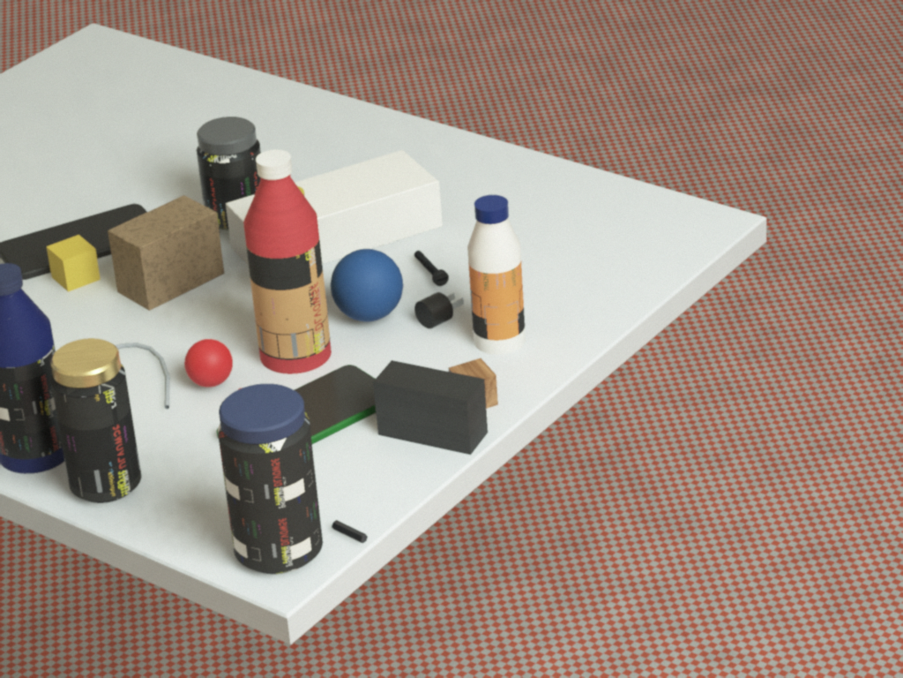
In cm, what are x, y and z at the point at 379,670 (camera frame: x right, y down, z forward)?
(-8.5, 39.2, 300.5)

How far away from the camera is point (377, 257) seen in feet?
7.540

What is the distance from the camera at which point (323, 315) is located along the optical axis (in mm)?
2251

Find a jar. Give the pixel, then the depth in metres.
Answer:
[95, 420], 2.061 metres

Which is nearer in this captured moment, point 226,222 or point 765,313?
point 226,222

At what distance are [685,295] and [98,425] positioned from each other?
1.946 feet

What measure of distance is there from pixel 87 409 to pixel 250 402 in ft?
0.533

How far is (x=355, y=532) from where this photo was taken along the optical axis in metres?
2.042

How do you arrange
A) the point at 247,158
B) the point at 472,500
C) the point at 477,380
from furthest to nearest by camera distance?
the point at 472,500 > the point at 247,158 > the point at 477,380

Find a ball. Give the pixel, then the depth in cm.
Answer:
(208,363), 222.3 cm

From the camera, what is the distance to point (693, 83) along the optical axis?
4.247 metres

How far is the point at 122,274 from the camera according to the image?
2.377 metres

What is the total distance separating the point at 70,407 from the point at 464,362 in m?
0.381

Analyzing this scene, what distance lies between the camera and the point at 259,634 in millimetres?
3077

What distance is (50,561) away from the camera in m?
3.230

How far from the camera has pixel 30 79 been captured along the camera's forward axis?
280.2cm

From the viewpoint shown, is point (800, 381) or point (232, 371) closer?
point (232, 371)

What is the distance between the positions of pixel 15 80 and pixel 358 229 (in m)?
0.576

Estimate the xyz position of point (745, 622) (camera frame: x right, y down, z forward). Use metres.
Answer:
(0.352, 0.340, 3.037)
